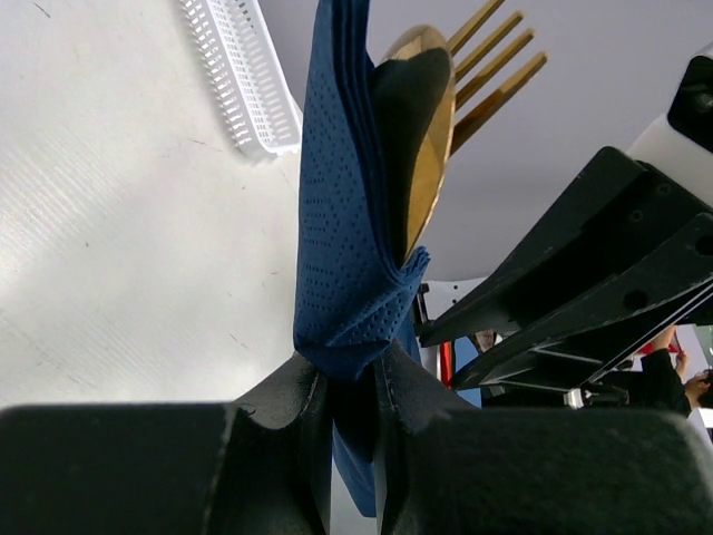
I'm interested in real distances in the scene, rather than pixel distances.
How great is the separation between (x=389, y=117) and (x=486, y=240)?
0.81 meters

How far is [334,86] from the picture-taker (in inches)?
3.43

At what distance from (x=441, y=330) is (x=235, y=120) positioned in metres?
0.43

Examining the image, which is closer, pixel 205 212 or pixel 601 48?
pixel 205 212

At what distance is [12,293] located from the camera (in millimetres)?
301

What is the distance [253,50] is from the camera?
581mm

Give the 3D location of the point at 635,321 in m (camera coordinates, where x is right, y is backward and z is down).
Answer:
(0.125, -0.196, 0.021)

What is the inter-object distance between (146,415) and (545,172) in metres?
0.80

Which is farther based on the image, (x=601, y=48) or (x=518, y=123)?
(x=518, y=123)

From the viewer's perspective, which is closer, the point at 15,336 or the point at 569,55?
the point at 15,336

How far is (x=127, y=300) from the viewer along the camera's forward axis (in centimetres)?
37.5

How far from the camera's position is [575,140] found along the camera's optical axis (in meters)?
0.69

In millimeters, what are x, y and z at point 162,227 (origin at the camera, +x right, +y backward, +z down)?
(-191, -421, -45)

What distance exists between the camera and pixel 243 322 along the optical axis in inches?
19.27

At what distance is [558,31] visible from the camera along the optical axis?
0.58 metres

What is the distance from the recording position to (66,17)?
37.7cm

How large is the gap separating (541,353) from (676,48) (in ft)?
1.98

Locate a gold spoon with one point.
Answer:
[418,134]
